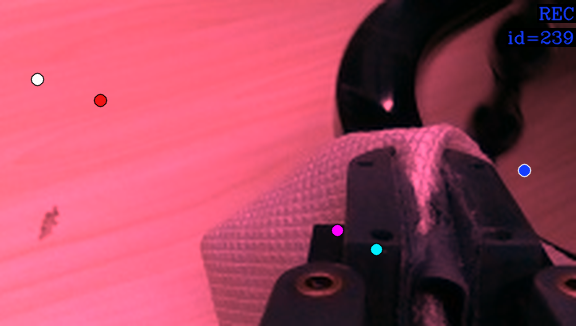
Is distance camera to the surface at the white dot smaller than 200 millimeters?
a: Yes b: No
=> b
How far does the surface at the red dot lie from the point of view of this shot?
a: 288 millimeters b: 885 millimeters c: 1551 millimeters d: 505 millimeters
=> a
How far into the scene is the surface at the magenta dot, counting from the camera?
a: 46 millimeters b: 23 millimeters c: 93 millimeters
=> c
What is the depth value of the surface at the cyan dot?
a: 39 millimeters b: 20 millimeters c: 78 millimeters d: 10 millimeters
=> c
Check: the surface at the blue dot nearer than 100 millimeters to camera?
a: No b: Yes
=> a
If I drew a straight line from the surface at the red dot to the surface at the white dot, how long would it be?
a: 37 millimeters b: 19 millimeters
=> a
